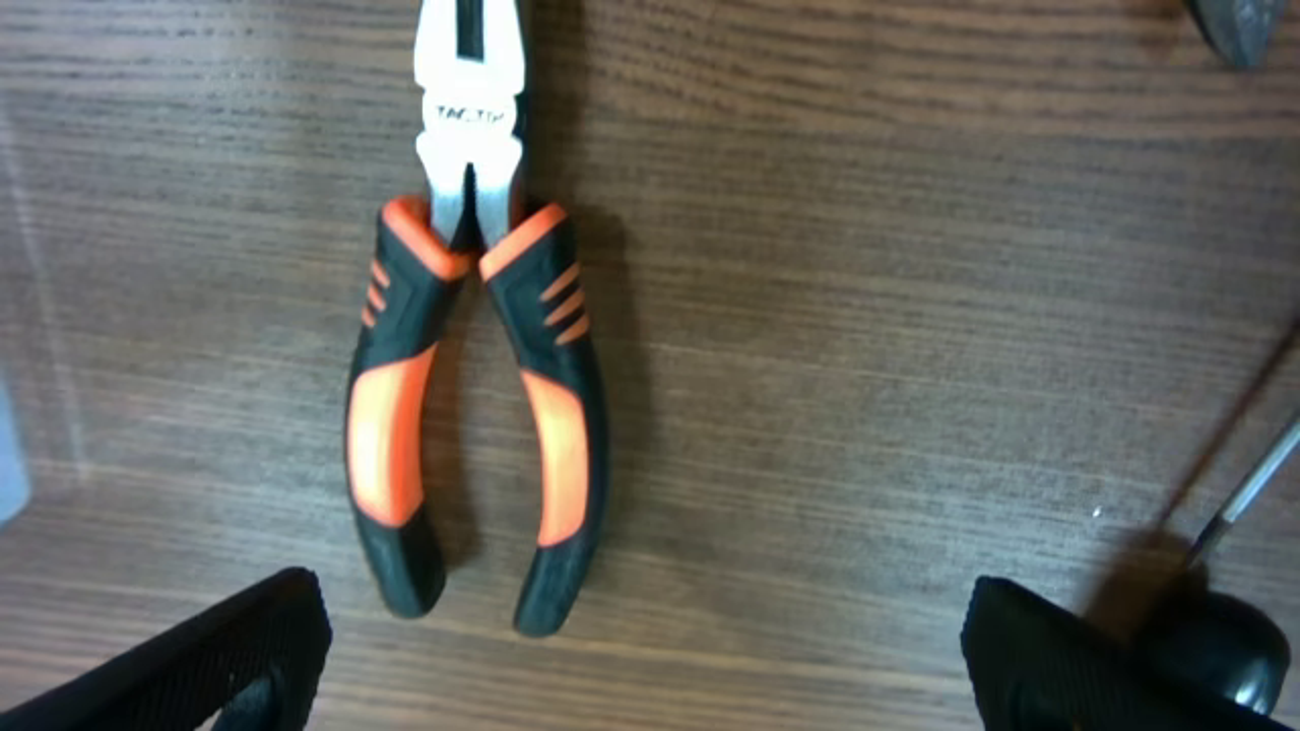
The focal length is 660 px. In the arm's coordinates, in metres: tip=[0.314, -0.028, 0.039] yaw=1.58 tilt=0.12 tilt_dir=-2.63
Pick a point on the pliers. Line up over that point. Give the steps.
Pliers: pixel (480, 220)
Going straight down, the gripper lands at: (657, 452)
Gap right in the image: about -0.031 m
Gap up in the image: about 0.049 m
Image right, in the arm's axes = (cos(yaw), sin(yaw)) = (cos(1.58), sin(1.58)) = (-0.009, 1.000)
Image up, in the arm's axes = (-sin(yaw), cos(yaw)) = (-1.000, -0.009)
Move = gap right * image right + gap up * image up = -0.031 * (-0.009, 1.000) + 0.049 * (-1.000, -0.009) = (-0.049, -0.031) m
Goal = tip + move = (0.314, -0.028) + (-0.049, -0.031) = (0.265, -0.059) m
Distance to move = sqrt((-0.049)^2 + (-0.031)^2) = 0.058 m
Lined up to begin with (within 0.02 m)? 0.058 >= 0.02, so no
